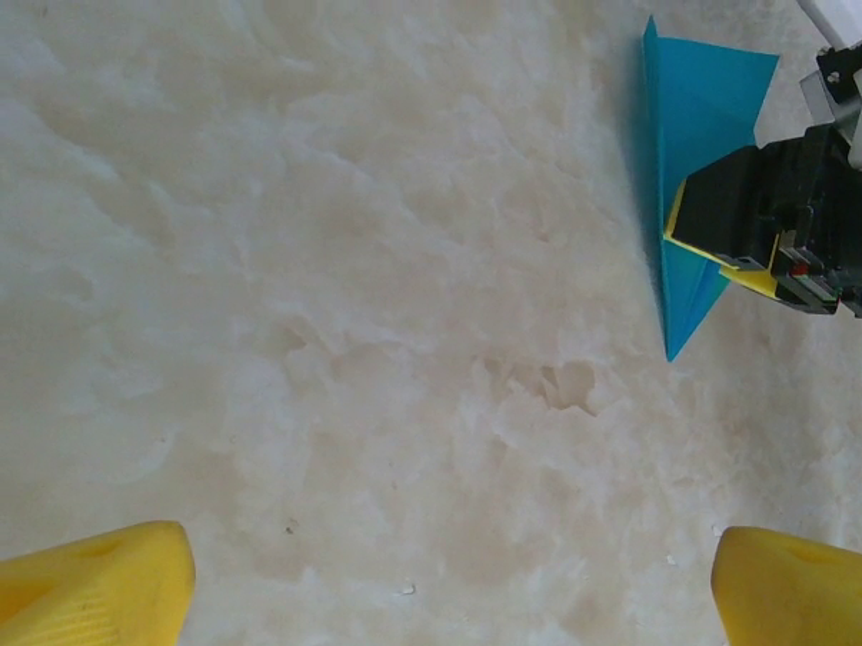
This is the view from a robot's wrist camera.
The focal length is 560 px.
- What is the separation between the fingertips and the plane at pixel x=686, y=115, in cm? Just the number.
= 33.1
